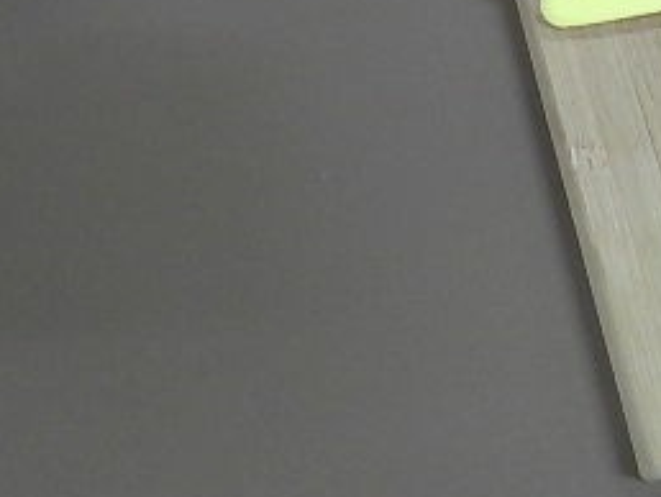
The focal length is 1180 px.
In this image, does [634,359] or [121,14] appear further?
[121,14]

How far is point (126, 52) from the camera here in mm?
574

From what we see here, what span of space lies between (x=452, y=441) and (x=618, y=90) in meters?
0.183

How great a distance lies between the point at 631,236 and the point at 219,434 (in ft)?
0.643

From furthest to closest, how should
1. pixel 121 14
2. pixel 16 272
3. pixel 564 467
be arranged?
pixel 121 14 > pixel 16 272 > pixel 564 467

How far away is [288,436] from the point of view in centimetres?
49.8

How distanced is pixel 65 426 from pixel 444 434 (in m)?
0.154

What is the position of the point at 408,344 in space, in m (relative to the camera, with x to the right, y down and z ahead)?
(0.034, 0.041, 0.515)

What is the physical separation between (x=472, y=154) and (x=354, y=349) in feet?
0.362

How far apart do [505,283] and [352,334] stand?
72mm

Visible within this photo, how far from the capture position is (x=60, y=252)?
531 millimetres

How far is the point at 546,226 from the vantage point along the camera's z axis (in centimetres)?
53.8

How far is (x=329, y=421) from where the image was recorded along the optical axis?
1.644 ft

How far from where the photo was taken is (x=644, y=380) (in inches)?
19.36

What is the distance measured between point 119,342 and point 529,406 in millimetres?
175

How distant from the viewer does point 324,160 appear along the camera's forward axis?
0.550m

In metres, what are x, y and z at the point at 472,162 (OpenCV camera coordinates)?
(0.067, -0.040, 0.551)

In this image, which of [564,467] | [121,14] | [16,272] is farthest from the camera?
[121,14]

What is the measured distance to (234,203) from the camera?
0.541 metres

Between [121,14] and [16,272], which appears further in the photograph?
[121,14]

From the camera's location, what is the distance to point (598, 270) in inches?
20.26

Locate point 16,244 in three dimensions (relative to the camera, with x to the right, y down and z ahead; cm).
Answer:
(-13.7, -0.2, 53.2)
